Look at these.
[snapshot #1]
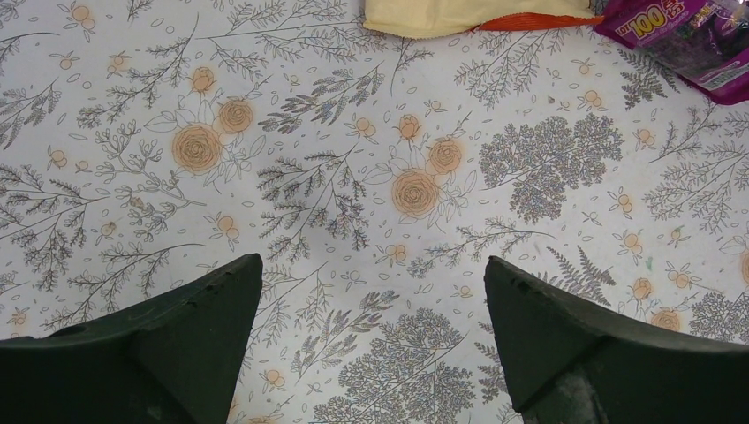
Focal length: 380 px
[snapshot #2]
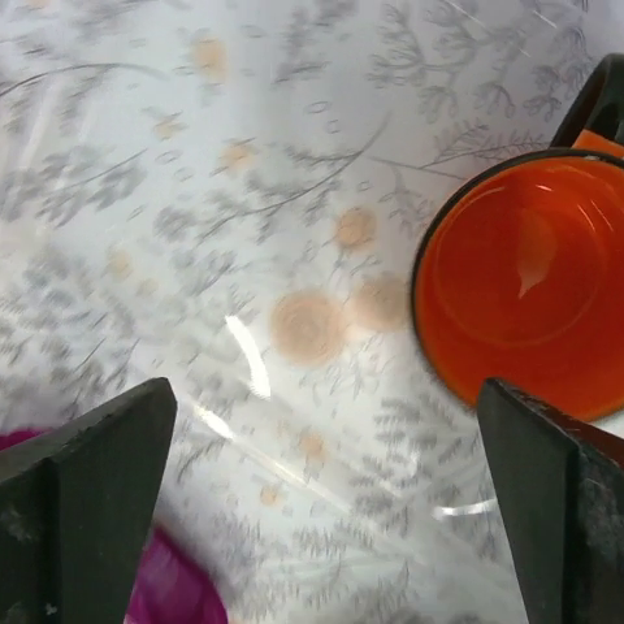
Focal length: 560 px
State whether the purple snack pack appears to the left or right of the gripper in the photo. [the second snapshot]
Left.
